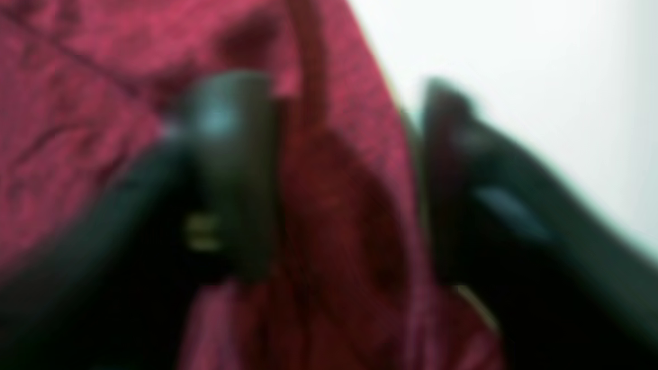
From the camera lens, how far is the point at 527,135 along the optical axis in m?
0.118

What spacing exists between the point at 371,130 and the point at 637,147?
0.212 ft

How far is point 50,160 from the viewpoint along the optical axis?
12.1cm

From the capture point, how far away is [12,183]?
4.82 inches

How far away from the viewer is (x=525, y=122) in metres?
0.118

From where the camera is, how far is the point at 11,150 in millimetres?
123

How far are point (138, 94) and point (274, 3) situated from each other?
40 mm

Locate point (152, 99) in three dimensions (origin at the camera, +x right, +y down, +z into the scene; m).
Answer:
(-0.042, -0.021, 0.119)

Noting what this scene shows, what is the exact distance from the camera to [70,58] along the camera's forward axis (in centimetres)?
12.2

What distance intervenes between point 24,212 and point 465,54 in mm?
114

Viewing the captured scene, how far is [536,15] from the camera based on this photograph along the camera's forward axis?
0.119 metres

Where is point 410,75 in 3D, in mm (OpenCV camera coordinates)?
(20, -27, 119)

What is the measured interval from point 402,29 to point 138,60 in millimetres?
65

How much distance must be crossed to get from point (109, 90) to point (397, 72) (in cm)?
7.0

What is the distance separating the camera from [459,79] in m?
0.120

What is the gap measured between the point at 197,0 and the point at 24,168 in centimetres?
5.9

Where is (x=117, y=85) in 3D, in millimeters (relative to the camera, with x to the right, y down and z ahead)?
(-52, -24, 121)

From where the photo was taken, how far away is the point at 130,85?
119mm
